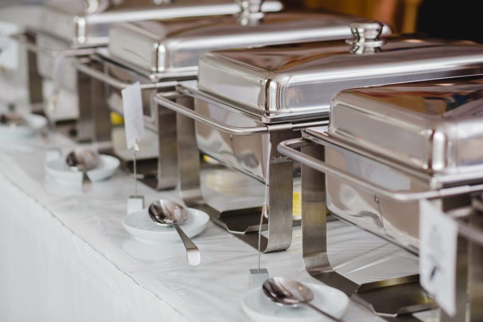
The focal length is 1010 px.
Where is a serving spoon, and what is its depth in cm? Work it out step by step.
Location: (175, 219)
Edge pixels: (158, 200), (200, 262)
Span in the image = √((200 - 158)² + (262 - 200)²) = 75 px
Actual span ≈ 14.8 cm
Distance from the camera = focal length · actual span / span in the image = 1010 · 14.8 / 75 = 199.3 cm
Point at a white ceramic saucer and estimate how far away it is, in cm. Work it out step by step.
Location: (162, 232)
Edge pixels: (124, 227), (207, 224)
Span in the image = √((207 - 124)² + (227 - 224)²) = 83 px
Actual span ≈ 16.3 cm
Distance from the camera = focal length · actual span / span in the image = 1010 · 16.3 / 83 = 198.3 cm
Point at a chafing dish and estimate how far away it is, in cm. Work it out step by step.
Location: (181, 58)
Edge pixels: (82, 108), (350, 17)
Span in the image = √((350 - 82)² + (108 - 17)²) = 283 px
Actual span ≈ 65.7 cm
Distance from the camera = focal length · actual span / span in the image = 1010 · 65.7 / 283 = 234.5 cm
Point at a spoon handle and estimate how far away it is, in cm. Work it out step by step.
Location: (188, 247)
Edge pixels: (176, 223), (198, 264)
Span in the image = √((198 - 176)² + (264 - 223)²) = 47 px
Actual span ≈ 8.5 cm
Distance from the camera = focal length · actual span / span in the image = 1010 · 8.5 / 47 = 182.7 cm
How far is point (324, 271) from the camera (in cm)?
181.3
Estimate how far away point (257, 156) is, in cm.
190.5
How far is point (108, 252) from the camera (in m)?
1.92
